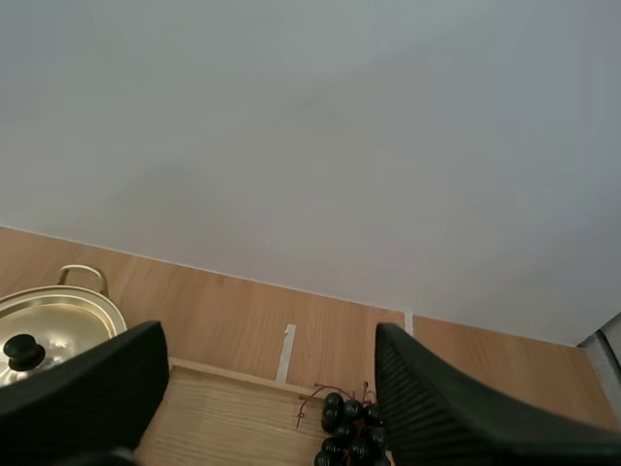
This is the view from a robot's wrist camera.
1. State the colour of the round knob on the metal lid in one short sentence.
The knob is black.
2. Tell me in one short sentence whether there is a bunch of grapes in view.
Yes, there is a bunch of grapes between the gripper's fingers.
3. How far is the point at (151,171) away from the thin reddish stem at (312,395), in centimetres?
About 31 cm
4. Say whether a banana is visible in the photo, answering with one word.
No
